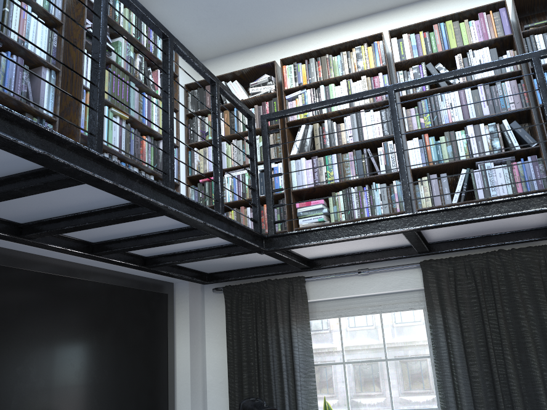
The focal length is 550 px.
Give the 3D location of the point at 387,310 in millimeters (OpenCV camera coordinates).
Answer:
(846, 781, 4067)

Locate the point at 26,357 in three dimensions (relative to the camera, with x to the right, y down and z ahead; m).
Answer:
(-1.28, 0.79, 2.88)

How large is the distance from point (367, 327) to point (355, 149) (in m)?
1.34

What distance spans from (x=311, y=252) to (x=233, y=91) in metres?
1.57

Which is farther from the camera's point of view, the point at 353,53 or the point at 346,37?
the point at 346,37

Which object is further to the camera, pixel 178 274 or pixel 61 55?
pixel 178 274

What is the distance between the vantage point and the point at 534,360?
11.2 ft

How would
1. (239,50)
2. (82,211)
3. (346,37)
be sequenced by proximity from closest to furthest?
1. (82,211)
2. (346,37)
3. (239,50)

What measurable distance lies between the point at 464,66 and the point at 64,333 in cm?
319

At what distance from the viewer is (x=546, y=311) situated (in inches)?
136

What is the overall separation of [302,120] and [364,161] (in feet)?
2.07

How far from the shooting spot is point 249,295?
427 cm

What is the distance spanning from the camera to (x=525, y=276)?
3.59 m

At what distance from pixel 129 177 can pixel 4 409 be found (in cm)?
142

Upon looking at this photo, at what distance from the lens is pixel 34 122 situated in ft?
5.54

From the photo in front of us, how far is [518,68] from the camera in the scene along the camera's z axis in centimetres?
374

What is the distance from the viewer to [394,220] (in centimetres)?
315

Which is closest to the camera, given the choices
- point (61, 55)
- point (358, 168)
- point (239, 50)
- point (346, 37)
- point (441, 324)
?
point (61, 55)

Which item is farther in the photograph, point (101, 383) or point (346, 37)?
point (346, 37)

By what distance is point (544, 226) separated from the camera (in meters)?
3.61

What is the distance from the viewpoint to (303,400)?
3.90 m

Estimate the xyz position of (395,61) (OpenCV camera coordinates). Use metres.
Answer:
(0.92, -1.09, 4.10)

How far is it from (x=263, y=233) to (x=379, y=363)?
1.27 metres
